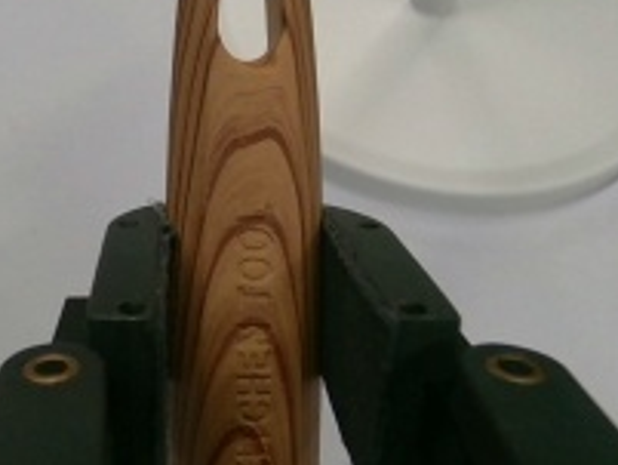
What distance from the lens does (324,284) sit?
10.2cm

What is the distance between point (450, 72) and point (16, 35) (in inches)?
7.47

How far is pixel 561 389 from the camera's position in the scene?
7.4 centimetres

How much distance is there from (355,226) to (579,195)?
200 millimetres

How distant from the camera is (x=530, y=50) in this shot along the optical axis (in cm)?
31.2

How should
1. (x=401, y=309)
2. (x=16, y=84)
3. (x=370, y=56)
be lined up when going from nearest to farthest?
(x=401, y=309), (x=16, y=84), (x=370, y=56)

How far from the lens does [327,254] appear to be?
0.325 ft

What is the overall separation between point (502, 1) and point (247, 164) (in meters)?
0.27

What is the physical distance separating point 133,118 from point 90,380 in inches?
8.43

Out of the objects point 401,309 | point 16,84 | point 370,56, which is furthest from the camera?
point 370,56

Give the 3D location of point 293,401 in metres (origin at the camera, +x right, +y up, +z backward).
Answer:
(-0.003, -0.024, -0.095)

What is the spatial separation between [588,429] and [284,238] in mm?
45

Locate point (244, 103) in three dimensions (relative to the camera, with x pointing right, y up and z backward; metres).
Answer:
(-0.010, 0.019, -0.098)

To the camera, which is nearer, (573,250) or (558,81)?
(573,250)

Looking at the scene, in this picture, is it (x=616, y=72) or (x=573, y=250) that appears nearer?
(x=573, y=250)

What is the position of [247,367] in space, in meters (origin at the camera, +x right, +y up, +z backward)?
(-0.009, -0.019, -0.093)

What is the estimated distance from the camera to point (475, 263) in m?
0.26

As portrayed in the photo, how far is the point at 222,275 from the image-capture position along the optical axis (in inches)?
3.72

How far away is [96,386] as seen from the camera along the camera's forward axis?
2.59 inches

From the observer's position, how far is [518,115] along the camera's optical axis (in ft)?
0.95

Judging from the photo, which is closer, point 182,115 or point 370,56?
point 182,115

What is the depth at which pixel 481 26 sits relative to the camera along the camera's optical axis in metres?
0.32

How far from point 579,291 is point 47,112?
0.694 ft
